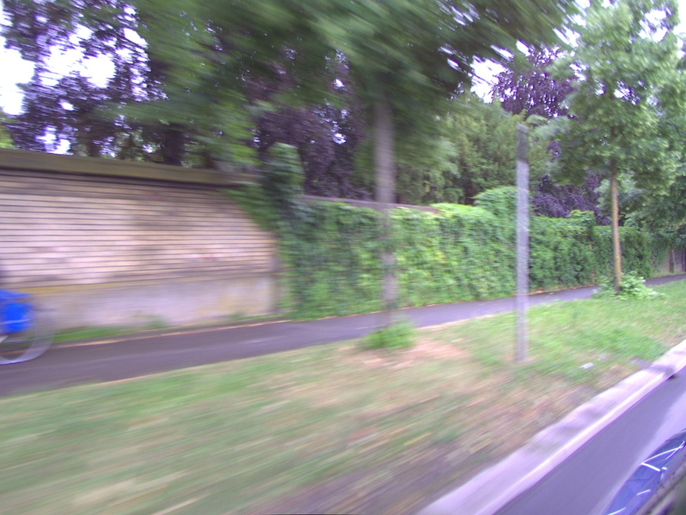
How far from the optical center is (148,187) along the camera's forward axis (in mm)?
6737

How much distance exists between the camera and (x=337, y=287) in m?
9.16

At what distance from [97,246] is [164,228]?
1055 millimetres

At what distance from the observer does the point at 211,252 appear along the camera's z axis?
24.6 feet

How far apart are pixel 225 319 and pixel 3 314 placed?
3498mm

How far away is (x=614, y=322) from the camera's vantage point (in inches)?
333

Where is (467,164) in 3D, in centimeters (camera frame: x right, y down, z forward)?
(693, -501, 2429)

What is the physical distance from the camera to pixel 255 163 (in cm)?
887

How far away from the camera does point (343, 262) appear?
372 inches

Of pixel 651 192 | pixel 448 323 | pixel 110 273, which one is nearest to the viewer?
pixel 110 273

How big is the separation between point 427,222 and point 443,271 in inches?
59.8

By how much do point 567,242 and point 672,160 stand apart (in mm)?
4730

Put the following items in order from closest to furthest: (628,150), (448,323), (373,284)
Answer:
(448,323)
(373,284)
(628,150)

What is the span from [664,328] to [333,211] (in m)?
6.41

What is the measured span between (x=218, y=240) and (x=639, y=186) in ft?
50.8

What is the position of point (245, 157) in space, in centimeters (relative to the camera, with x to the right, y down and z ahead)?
(-177, -175, 761)

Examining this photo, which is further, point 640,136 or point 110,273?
point 640,136

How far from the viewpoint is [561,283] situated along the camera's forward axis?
17.5m

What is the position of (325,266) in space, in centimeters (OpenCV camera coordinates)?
(-38, 18, 918)

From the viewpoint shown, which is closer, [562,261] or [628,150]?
[628,150]

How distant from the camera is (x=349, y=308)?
922 centimetres

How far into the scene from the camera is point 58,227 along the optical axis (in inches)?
231
